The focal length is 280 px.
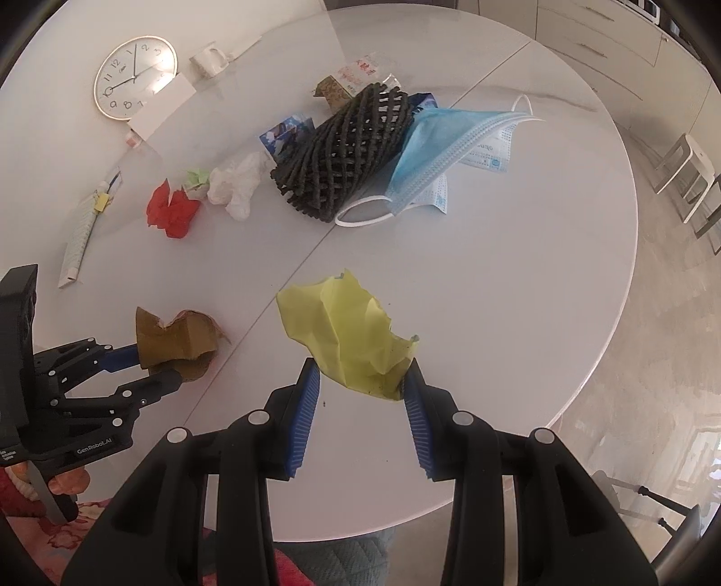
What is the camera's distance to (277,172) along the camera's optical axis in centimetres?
20.5

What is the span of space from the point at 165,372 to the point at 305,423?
14.3 cm

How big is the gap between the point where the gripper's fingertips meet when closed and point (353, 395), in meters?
0.065

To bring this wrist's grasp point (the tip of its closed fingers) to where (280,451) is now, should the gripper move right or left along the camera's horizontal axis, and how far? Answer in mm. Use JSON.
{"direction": "left", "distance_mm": 23}

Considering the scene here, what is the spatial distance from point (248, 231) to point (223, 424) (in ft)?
0.603

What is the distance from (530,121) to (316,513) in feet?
1.423

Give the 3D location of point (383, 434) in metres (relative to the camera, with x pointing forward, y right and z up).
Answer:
(0.172, 0.016, -0.094)

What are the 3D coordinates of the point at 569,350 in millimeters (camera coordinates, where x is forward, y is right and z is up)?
(156, 152, -39)

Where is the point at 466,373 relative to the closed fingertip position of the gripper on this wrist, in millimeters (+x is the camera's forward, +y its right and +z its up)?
(43, 70, -15)

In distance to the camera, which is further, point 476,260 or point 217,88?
point 217,88

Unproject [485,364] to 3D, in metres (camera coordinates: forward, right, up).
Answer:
(0.170, 0.085, -0.046)

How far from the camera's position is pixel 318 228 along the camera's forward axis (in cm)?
23.4

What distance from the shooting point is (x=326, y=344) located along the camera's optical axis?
0.110 meters

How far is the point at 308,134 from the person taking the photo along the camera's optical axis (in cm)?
23.6

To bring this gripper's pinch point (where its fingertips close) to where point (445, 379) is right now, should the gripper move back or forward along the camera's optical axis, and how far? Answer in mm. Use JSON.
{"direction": "forward", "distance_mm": 45}

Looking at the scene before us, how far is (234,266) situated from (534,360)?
26.6cm

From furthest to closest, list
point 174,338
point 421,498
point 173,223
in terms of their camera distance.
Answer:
point 173,223, point 174,338, point 421,498

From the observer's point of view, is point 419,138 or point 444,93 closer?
point 419,138

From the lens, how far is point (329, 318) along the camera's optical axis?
0.108 m

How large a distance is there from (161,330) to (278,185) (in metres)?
0.148

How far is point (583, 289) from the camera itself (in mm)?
164

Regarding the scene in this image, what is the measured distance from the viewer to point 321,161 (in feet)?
0.560

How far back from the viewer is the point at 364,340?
111 mm

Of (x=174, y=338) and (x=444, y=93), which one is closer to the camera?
(x=174, y=338)

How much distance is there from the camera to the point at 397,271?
0.205 m

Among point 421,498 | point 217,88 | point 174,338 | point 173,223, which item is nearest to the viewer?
point 421,498

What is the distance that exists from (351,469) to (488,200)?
0.774 feet
